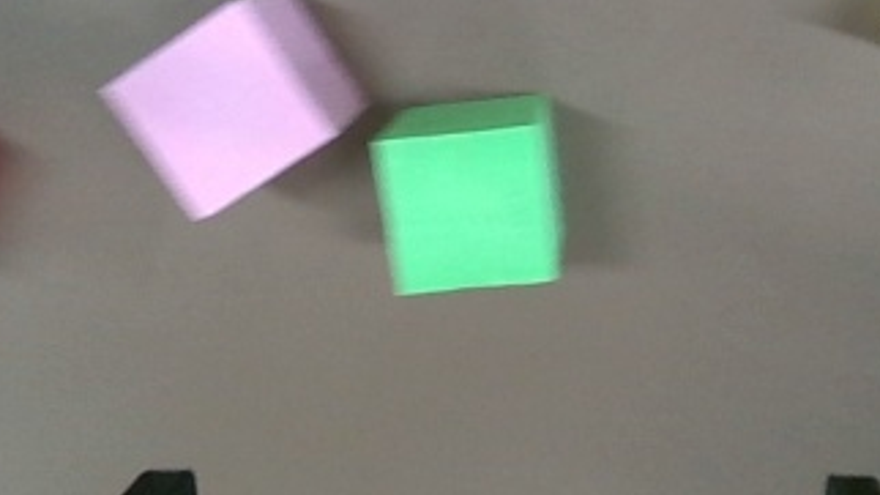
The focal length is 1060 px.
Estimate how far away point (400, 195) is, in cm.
39.5
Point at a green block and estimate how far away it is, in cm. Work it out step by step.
Location: (463, 170)
Endpoints: (459, 104), (476, 287)
Span in the image = √((476 − 459)² + (287 − 104)²) = 184 px
Physical span ≈ 7.2 cm
Depth = focal length × physical span ÷ span in the image = 1060 × 7.2 ÷ 184 = 41.5 cm
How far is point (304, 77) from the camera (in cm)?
39.7
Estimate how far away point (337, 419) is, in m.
0.49
